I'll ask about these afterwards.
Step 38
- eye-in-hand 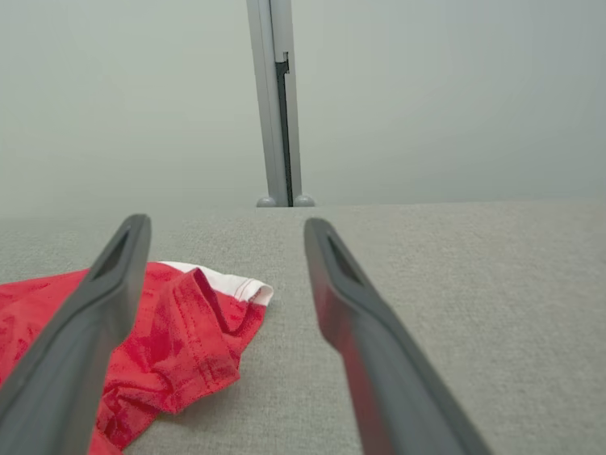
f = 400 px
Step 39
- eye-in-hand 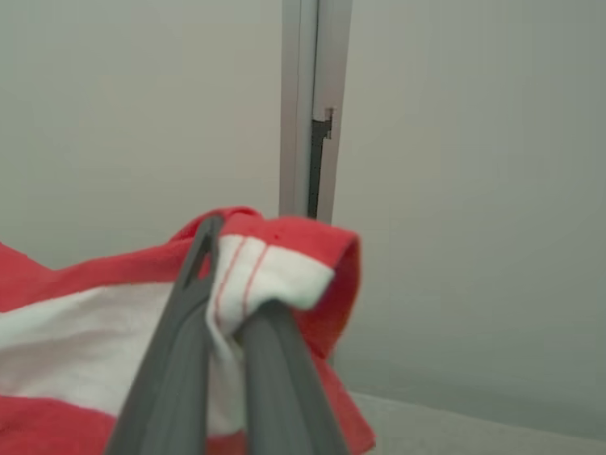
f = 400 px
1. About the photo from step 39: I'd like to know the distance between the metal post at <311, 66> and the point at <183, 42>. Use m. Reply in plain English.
My estimate is 0.147m.
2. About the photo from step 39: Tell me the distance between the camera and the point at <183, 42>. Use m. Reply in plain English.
Approximately 0.418m.
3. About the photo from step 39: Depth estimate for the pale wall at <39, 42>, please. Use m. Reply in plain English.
Its depth is about 0.438m.
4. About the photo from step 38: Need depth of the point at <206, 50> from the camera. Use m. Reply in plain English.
Close to 0.620m.
